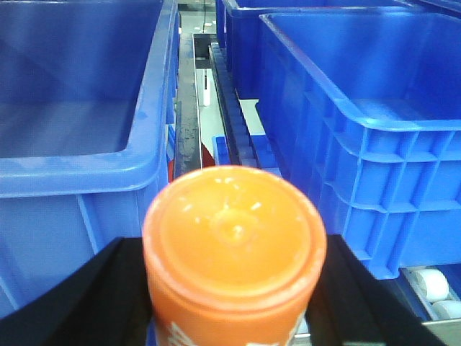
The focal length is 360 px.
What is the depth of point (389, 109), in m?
0.638
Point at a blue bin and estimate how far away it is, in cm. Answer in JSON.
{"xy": [88, 66], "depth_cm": 57.0}
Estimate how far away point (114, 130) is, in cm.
52.8
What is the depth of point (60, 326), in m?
0.065
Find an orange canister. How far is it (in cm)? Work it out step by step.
Position in the image: (234, 239)
Opposite edges: (145, 256), (324, 256)
Size in pixels = 324 - 145 = 179 px
Actual size ~ 4.2 cm
Depth = focal length * actual size / size in pixels = 360 * 4.2 / 179 = 8.4 cm
